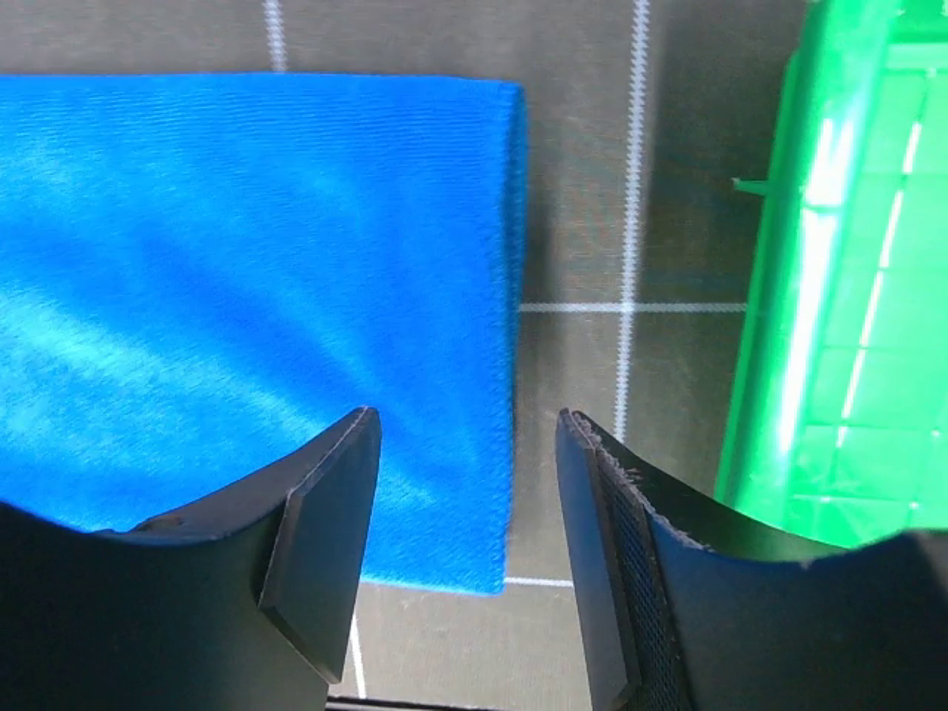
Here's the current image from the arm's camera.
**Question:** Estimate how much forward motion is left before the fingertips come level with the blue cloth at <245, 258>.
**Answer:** Approx. 2.2 inches.

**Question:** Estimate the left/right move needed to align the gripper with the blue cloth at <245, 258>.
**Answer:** Roughly 2.7 inches to the left.

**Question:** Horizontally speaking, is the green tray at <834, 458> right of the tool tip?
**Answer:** yes

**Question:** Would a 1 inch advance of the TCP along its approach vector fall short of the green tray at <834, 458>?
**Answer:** no

